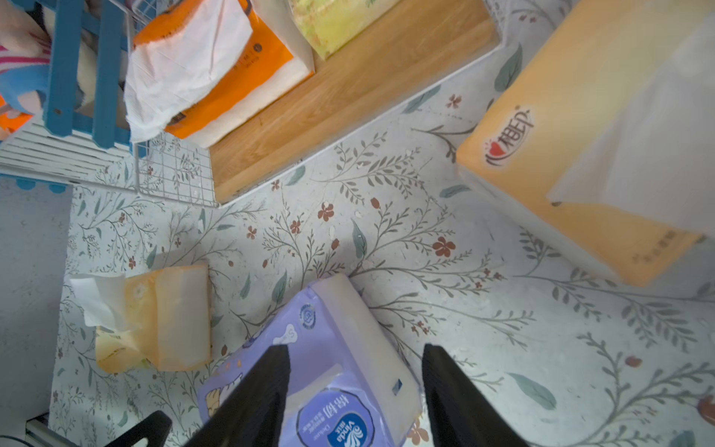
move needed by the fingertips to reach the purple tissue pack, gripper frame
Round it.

0cm left / 6cm down / 2cm forward

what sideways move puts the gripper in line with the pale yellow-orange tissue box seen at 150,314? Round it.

20cm left

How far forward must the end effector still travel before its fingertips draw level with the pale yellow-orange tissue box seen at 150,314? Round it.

11cm

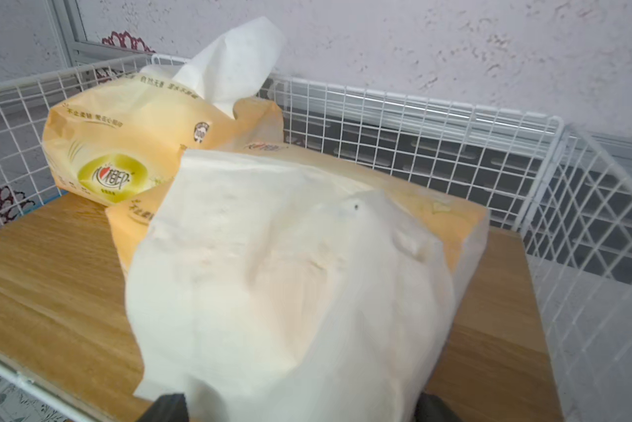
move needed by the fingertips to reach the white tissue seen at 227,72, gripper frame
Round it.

5cm left / 8cm up / 17cm forward

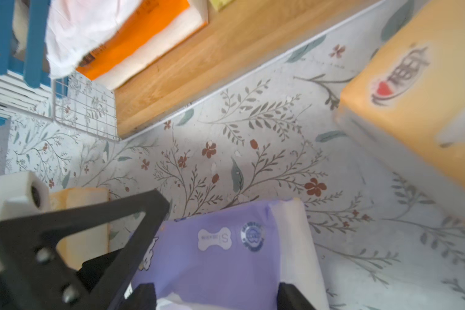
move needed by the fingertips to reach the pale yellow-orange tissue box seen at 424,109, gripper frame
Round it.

10cm right / 7cm up / 4cm forward

